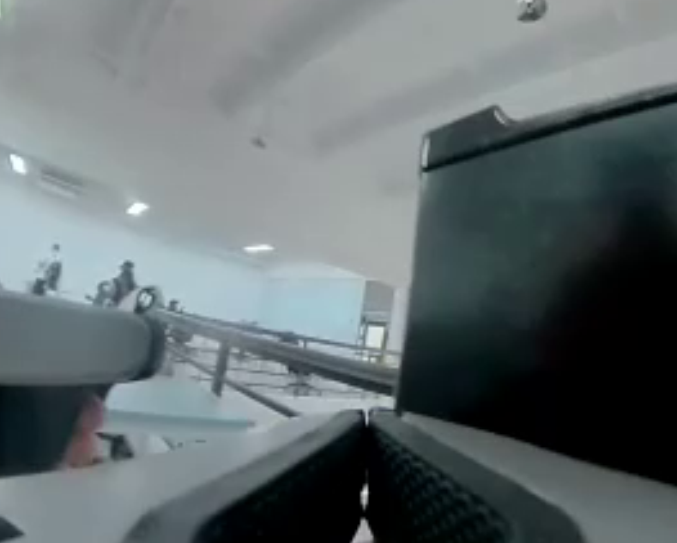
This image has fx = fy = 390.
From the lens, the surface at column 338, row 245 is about 5804 mm away.
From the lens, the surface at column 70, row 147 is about 4011 mm away.
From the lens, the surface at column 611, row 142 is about 144 mm away.
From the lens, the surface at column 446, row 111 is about 3799 mm away.
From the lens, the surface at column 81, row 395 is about 143 mm away.
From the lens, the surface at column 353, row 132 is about 4466 mm away.
